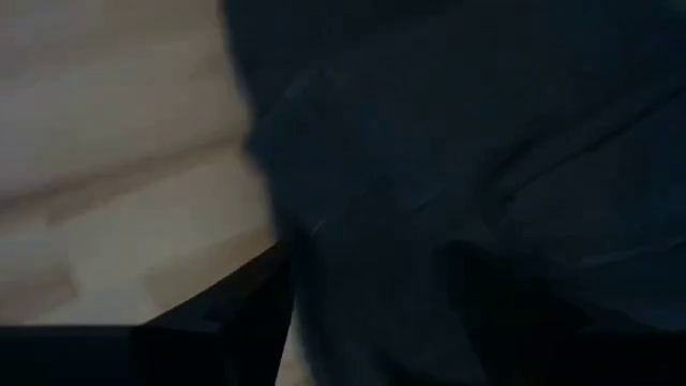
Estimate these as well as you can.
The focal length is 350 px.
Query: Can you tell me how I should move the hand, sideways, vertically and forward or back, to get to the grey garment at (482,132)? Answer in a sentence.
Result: The gripper-frame move from the fingertips to the grey garment is 7.0 centimetres to the right, 2.1 centimetres up and 10.7 centimetres forward.
